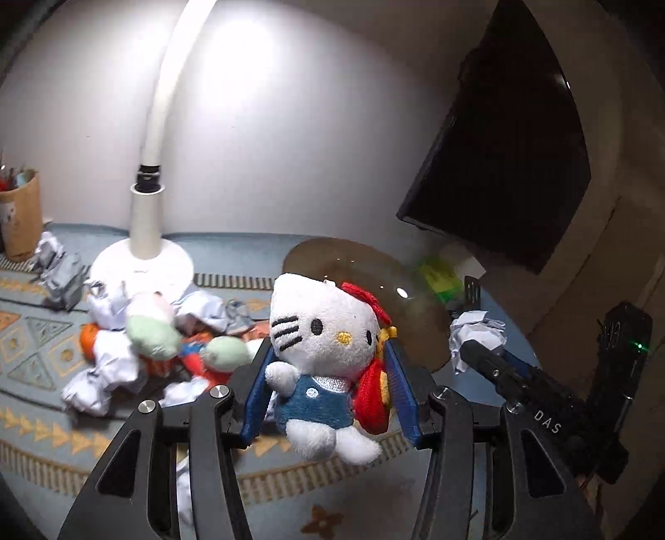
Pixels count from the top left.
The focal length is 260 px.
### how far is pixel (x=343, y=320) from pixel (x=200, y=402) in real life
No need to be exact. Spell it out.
sixty-four millimetres

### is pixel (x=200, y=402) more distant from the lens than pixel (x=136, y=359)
no

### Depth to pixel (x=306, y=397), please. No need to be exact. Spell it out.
ninety millimetres

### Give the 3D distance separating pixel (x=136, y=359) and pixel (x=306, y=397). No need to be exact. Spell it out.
one hundred sixty-seven millimetres

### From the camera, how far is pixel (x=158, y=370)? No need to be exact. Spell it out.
one hundred seventy-six millimetres

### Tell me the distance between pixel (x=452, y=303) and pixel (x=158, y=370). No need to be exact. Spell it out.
five hundred sixty-five millimetres

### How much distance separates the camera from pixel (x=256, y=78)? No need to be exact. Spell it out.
two hundred fifty-three millimetres

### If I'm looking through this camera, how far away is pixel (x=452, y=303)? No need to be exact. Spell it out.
five hundred thirty-eight millimetres

